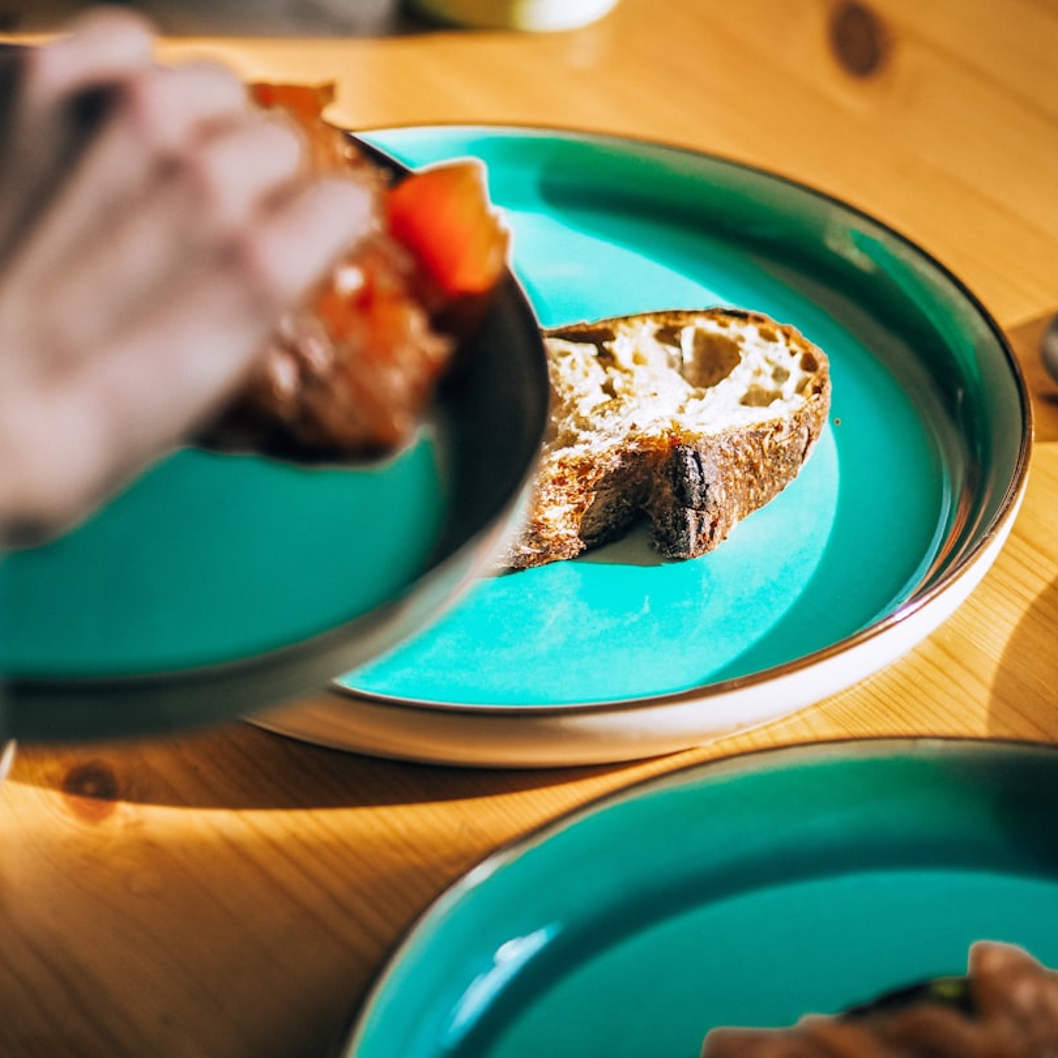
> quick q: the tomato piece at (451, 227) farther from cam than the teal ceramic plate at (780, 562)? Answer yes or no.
no
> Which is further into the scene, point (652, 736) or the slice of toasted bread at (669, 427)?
the slice of toasted bread at (669, 427)
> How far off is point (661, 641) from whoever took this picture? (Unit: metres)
roughly 0.498m
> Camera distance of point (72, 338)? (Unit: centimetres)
roughly 31.7cm
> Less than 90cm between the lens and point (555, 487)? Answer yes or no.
yes
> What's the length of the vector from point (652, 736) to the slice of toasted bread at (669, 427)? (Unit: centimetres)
roughly 12.4cm
